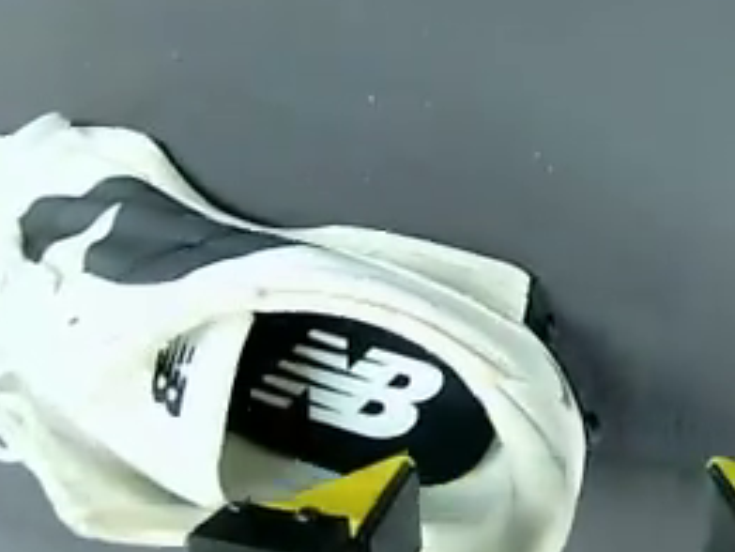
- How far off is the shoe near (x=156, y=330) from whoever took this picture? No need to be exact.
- 13 centimeters
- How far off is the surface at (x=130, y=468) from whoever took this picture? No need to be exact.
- 14 centimeters
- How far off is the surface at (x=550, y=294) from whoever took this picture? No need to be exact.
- 21 centimeters
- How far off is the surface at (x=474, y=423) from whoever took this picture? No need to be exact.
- 18 centimeters
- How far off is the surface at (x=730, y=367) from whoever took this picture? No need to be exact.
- 21 centimeters
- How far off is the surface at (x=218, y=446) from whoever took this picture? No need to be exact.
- 14 centimeters
